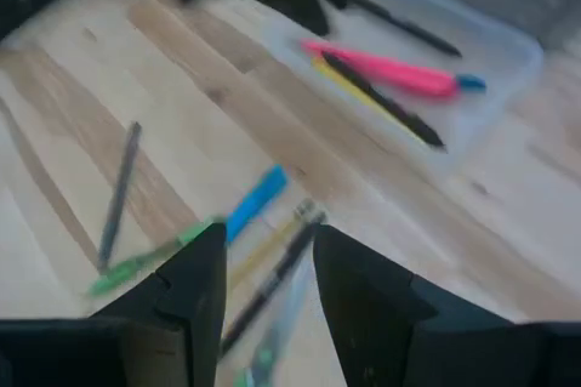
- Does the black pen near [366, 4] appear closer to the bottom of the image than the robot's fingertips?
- no
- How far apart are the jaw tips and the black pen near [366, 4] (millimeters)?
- 383 mm
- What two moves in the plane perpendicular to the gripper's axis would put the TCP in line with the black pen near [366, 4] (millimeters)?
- right by 130 mm, up by 75 mm
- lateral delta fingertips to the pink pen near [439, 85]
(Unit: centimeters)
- right by 17.2 cm
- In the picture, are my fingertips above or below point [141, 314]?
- above
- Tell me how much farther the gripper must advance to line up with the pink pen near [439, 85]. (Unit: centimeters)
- 25.6 cm
